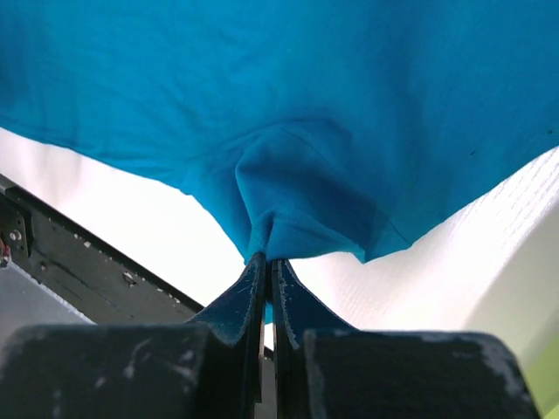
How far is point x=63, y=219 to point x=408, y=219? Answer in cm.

Approximately 37.7 cm.

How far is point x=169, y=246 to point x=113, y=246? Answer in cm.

Approximately 8.3 cm.

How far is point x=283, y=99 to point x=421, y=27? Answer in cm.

Approximately 8.8 cm.

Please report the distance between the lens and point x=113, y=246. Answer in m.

Approximately 0.365 m.

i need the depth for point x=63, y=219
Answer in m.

Approximately 0.393 m.

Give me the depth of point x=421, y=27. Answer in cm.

Approximately 17.3 cm.

